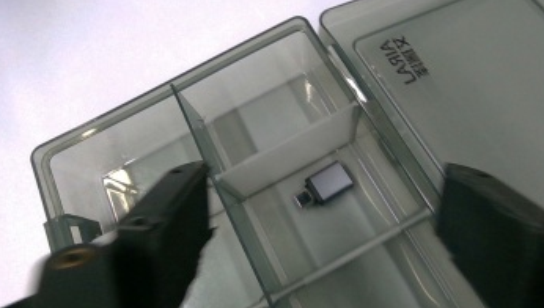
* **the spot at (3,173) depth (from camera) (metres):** 0.197
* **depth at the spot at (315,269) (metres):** 0.153
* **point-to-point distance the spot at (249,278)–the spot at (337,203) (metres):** 0.053
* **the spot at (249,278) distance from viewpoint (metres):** 0.156
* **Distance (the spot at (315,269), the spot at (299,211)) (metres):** 0.027
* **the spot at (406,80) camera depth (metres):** 0.161
